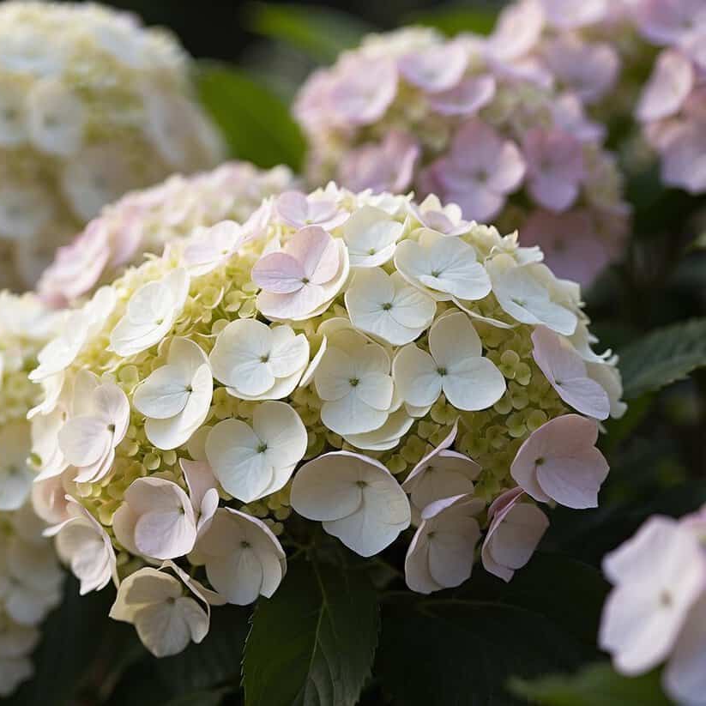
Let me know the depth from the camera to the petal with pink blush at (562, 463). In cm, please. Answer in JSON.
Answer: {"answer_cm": 42}
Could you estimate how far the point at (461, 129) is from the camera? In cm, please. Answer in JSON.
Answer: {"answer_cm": 55}
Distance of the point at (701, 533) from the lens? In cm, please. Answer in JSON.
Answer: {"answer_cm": 36}
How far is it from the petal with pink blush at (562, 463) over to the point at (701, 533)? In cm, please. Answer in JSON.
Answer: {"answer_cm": 6}
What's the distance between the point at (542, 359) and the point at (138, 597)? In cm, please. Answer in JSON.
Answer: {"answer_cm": 12}
